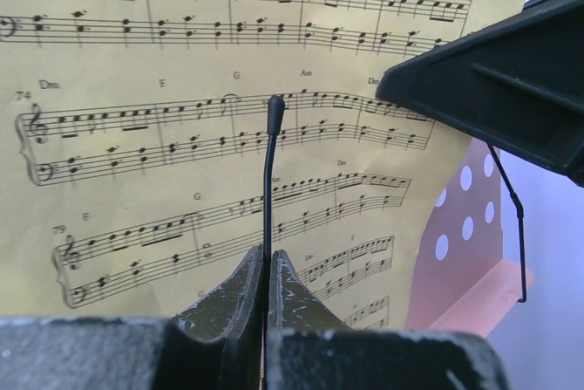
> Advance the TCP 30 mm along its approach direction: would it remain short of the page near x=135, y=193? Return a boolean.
False
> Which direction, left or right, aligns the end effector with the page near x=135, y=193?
Left
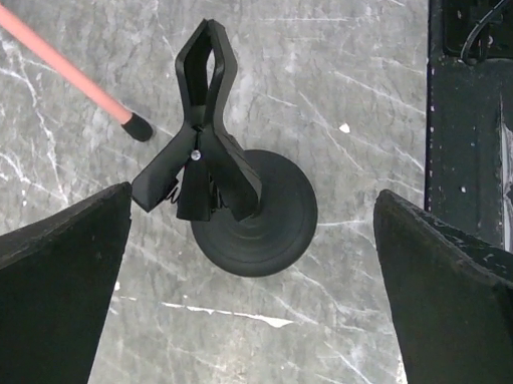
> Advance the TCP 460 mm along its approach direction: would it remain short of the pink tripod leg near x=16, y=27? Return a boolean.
False
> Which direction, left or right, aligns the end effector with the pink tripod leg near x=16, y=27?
Left
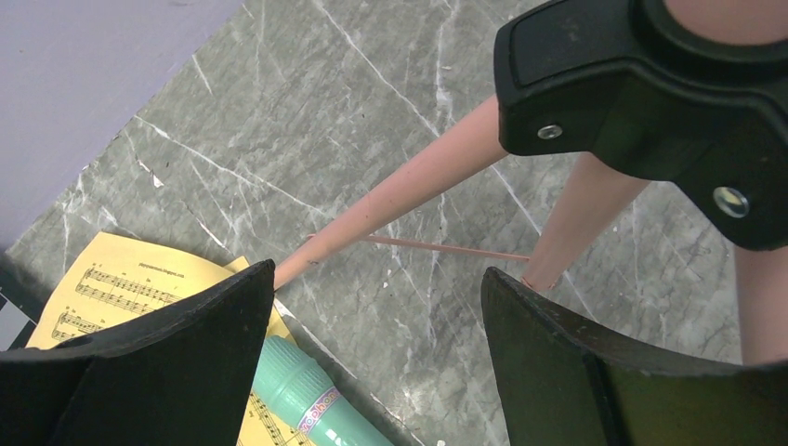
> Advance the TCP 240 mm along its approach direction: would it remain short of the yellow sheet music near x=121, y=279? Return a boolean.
False
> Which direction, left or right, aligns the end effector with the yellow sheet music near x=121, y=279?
Left
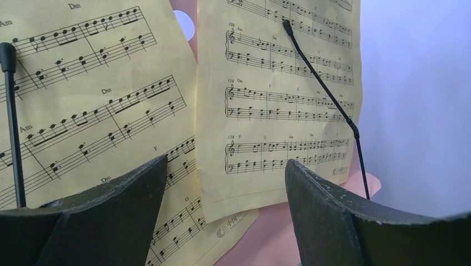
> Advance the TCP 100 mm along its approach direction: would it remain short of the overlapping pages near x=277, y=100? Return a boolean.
False
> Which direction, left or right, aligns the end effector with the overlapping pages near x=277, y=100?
Right
